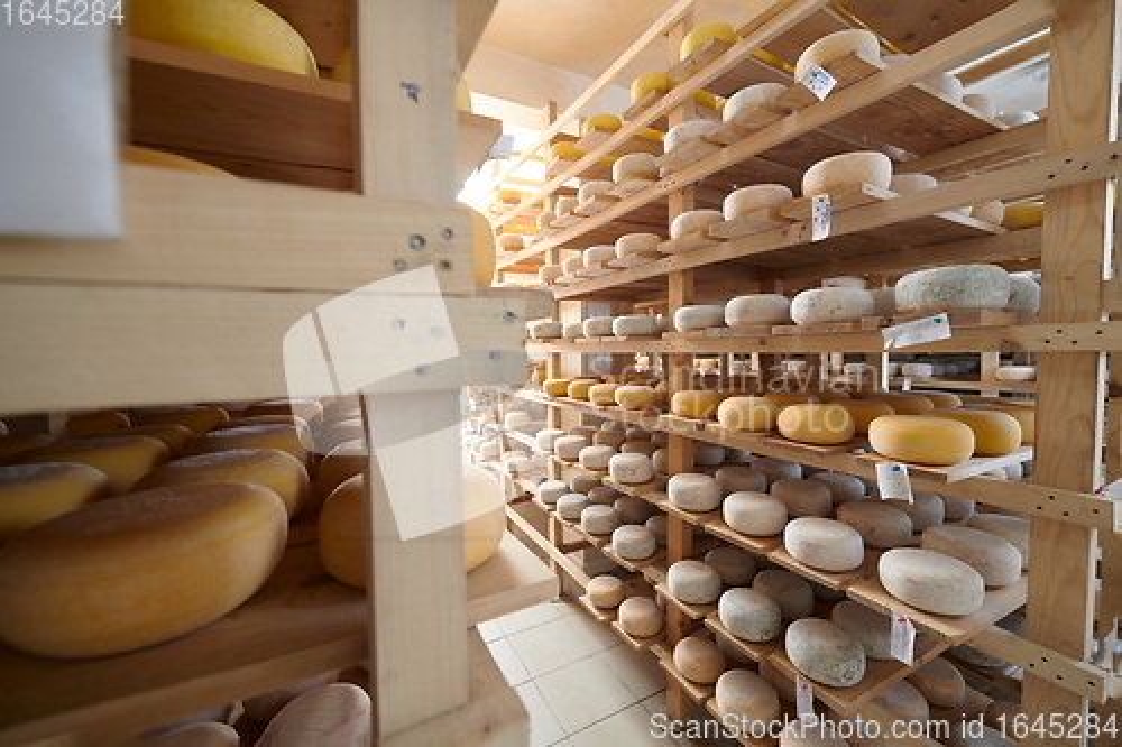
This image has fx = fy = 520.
Q: I'm about to grab the white floor tile at [584, 694]. How wide is it in centimeters? A rough figure will do. Tell me briefly.
A: Around 33 cm across.
Q: From the camera, how far is the white cheese wheel at [952, 290] in centimeters? A rough figure will do. Tell me briefly.
A: It's about 111 cm away.
Q: Find which of the round cheese block at [238, 472] and the white floor tile at [584, 694] lies farther from the camera. Tell me briefly.
A: The white floor tile, it's more distant.
Q: Okay, and how long is the white cheese wheel at [952, 290] in centimeters? A rough figure will do. Tell me briefly.
A: Approximately 24 cm.
